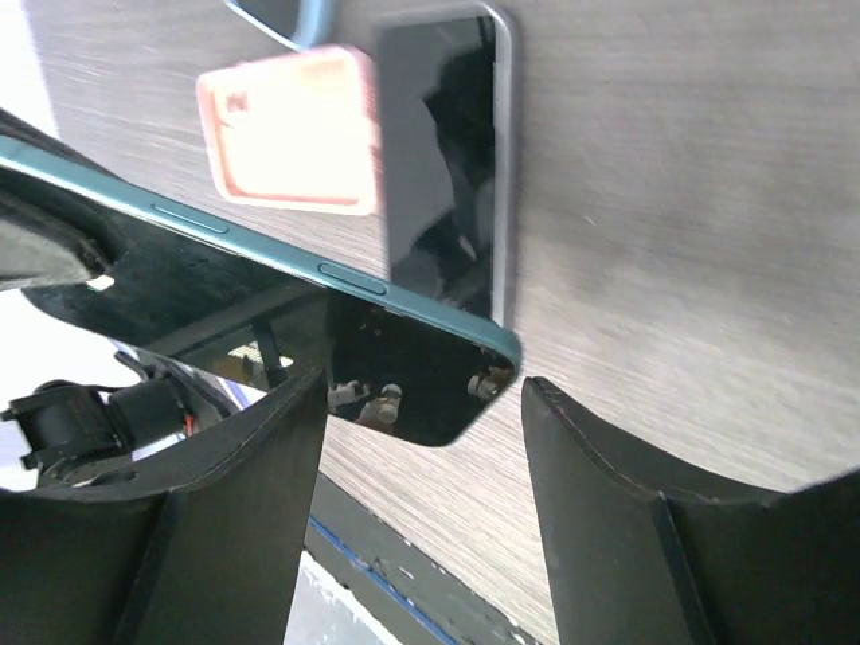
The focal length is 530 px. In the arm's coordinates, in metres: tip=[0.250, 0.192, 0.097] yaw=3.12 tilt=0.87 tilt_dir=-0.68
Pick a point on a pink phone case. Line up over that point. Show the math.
Pink phone case: pixel (290, 133)
Going straight down, the gripper lands at: (426, 383)
Gap right in the image ≈ -0.180 m
Gap up in the image ≈ 0.059 m
Image right, in the arm's axes = (cos(yaw), sin(yaw)) = (cos(3.12), sin(3.12)) = (-1.000, 0.022)
Image up, in the arm's axes = (-sin(yaw), cos(yaw)) = (-0.022, -1.000)
Move = gap right × image right + gap up × image up = -0.180 × (-1.000, 0.022) + 0.059 × (-0.022, -1.000) = (0.179, -0.063) m
Goal = tip + move = (0.250, 0.192) + (0.179, -0.063) = (0.429, 0.129) m
Length of the move = √(0.179² + (-0.063)²) = 0.190 m
Lined up already (within 0.02 m)? 0.190 ≥ 0.02, so no
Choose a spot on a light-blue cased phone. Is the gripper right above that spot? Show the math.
Light-blue cased phone: pixel (458, 332)
Going straight down, the gripper lands at: (426, 383)
Gap right in the image ≈ 0.011 m
Gap up in the image ≈ 0.018 m
Image right, in the arm's axes = (cos(yaw), sin(yaw)) = (cos(3.12), sin(3.12)) = (-1.000, 0.022)
Image up, in the arm's axes = (-sin(yaw), cos(yaw)) = (-0.022, -1.000)
Move = gap right × image right + gap up × image up = 0.011 × (-1.000, 0.022) + 0.018 × (-0.022, -1.000) = (-0.011, -0.018) m
Goal = tip + move = (0.250, 0.192) + (-0.011, -0.018) = (0.239, 0.174) m
Length of the move = √((-0.011)² + (-0.018)²) = 0.021 m
Lined up (within 0.02 m)? 0.021 ≥ 0.02, so no
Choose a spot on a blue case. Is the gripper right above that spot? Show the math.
Blue case: pixel (22, 157)
Going straight down, the gripper lands at: (426, 383)
Gap right in the image ≈ -0.059 m
Gap up in the image ≈ 0.062 m
Image right, in the arm's axes = (cos(yaw), sin(yaw)) = (cos(3.12), sin(3.12)) = (-1.000, 0.022)
Image up, in the arm's axes = (-sin(yaw), cos(yaw)) = (-0.022, -1.000)
Move = gap right × image right + gap up × image up = -0.059 × (-1.000, 0.022) + 0.062 × (-0.022, -1.000) = (0.058, -0.063) m
Goal = tip + move = (0.250, 0.192) + (0.058, -0.063) = (0.308, 0.129) m
Length of the move = √(0.058² + (-0.063)²) = 0.086 m
Lined up (within 0.02 m)? 0.086 ≥ 0.02, so no
